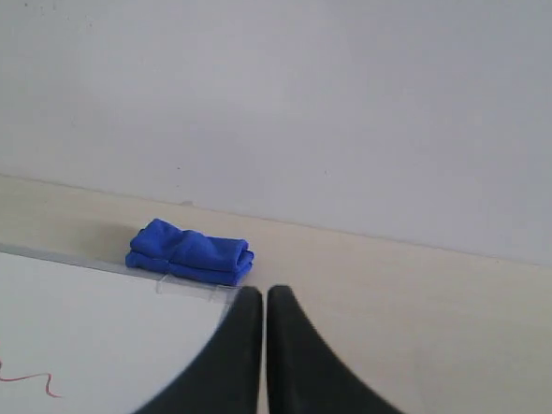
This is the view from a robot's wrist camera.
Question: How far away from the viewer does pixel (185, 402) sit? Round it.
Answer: 0.07 meters

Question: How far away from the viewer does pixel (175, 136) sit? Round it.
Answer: 0.67 meters

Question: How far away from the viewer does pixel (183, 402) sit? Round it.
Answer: 0.07 meters

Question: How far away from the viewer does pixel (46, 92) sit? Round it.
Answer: 0.66 meters

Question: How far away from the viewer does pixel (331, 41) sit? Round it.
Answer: 0.56 meters

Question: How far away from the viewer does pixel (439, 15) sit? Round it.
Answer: 0.52 meters

